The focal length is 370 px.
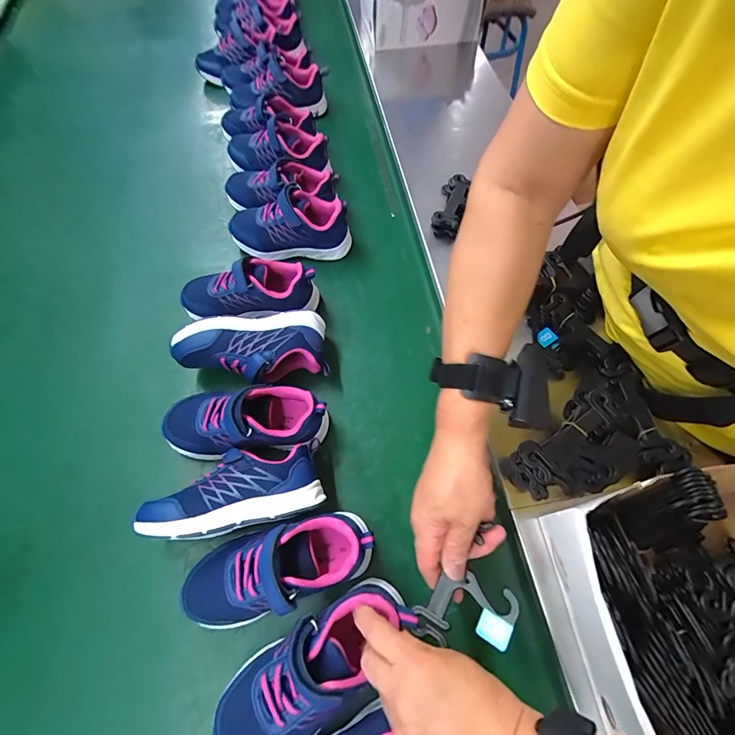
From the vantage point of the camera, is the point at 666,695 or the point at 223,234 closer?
the point at 666,695

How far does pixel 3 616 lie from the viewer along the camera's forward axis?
13.48 inches

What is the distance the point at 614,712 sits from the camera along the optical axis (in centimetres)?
27.3

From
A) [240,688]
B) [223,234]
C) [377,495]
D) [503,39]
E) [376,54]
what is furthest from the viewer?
[503,39]

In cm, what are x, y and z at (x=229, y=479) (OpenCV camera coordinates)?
(-12.7, 10.3, 34.3)

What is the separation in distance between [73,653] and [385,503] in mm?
310

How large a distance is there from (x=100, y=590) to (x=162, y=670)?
0.308 feet

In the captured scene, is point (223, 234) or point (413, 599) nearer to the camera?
point (413, 599)

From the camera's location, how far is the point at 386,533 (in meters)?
0.38

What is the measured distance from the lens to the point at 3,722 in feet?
1.03

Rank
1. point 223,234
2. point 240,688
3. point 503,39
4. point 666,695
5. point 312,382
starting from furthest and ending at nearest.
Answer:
point 503,39
point 223,234
point 312,382
point 240,688
point 666,695

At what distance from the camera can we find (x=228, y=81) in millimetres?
743

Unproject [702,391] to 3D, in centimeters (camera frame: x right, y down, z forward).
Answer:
(28.9, 2.0, 32.1)

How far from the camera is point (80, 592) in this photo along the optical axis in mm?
351

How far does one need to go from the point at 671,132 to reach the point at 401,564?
378mm

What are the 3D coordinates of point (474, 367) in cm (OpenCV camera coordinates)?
(8.3, 0.0, 28.9)

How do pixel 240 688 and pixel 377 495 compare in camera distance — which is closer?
pixel 240 688

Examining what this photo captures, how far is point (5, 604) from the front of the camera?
1.138 feet

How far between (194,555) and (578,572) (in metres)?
0.35

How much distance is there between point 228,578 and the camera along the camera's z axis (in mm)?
321

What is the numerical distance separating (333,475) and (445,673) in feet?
0.67

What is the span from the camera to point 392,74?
0.80 metres

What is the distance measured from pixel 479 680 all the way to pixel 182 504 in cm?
26.2
